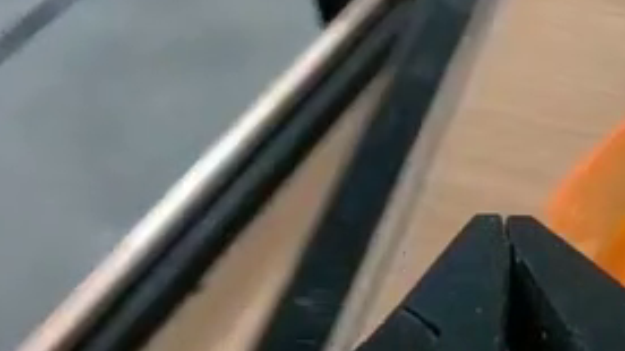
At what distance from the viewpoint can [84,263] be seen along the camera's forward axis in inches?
53.83

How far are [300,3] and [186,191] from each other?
1329 mm

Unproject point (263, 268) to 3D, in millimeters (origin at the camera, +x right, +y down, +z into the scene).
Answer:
(-19, 39, 325)

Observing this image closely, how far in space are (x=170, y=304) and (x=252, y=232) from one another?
44 mm

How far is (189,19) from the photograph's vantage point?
1656 millimetres

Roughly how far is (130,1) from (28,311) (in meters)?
0.73

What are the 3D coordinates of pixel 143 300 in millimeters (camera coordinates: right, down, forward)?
(-64, 48, 308)

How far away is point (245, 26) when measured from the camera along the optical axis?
1607mm

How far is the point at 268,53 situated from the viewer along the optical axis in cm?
154.2

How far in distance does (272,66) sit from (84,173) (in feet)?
1.33

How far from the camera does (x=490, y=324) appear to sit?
2.71 inches

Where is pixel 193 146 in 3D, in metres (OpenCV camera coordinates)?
(-0.218, -0.058, 1.452)

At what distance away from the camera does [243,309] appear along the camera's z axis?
0.32 metres

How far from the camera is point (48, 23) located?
174.9 centimetres

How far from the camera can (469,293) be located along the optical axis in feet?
0.25

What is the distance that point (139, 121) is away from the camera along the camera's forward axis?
1.52 m

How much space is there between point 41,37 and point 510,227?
1773 mm
